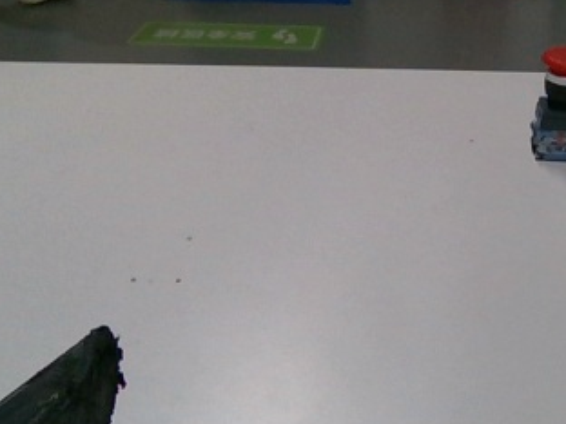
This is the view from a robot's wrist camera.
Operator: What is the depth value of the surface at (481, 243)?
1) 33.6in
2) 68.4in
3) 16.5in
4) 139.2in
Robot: 3
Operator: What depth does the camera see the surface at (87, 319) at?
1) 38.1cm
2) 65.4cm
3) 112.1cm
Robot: 1
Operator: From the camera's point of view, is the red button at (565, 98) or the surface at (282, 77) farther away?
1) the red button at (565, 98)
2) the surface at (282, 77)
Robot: 2
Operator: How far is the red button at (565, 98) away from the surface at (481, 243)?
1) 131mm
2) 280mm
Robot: 1
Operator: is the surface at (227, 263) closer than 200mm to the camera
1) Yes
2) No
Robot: 2
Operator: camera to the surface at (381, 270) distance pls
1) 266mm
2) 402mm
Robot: 2
